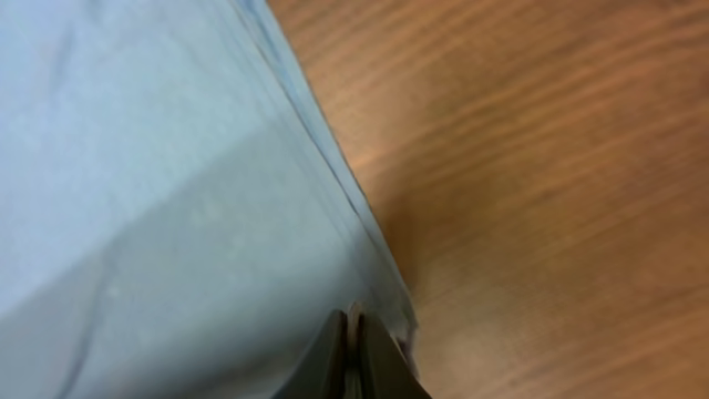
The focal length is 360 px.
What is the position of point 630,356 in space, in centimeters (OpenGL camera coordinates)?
(17.3, -9.8, -22.0)

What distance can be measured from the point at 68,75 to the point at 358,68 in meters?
0.185

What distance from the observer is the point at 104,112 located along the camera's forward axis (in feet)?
0.745

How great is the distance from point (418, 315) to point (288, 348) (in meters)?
0.088

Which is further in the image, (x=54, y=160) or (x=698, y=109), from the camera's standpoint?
(x=54, y=160)

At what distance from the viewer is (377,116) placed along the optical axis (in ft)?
0.702

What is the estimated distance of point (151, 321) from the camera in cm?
24.3

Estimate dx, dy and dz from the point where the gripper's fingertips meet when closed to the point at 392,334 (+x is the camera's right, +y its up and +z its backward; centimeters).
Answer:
(2.7, -5.3, -13.6)

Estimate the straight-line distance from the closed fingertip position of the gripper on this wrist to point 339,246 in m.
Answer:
0.131

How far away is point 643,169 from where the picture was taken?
8.10 inches

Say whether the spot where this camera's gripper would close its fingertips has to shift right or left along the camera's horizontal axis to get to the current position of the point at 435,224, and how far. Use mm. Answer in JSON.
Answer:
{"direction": "right", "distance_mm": 52}

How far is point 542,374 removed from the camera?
0.742 ft

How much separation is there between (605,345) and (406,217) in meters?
0.147

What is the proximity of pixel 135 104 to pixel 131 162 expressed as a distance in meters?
0.037

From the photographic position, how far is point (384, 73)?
0.691 feet

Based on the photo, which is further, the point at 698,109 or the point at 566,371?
the point at 566,371

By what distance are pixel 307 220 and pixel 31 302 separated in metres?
0.206

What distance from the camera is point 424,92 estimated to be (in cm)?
21.0

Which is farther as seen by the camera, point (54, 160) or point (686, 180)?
point (54, 160)

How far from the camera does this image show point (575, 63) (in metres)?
0.202

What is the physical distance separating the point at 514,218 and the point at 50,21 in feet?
1.021

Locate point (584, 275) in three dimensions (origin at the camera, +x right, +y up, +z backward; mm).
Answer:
(141, -47, -216)

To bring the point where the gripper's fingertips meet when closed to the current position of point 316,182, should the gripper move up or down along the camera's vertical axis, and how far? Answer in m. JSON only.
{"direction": "up", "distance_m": 0.044}

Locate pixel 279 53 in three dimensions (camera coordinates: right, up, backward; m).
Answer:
(-0.043, 0.086, -0.214)

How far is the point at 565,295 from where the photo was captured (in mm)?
218
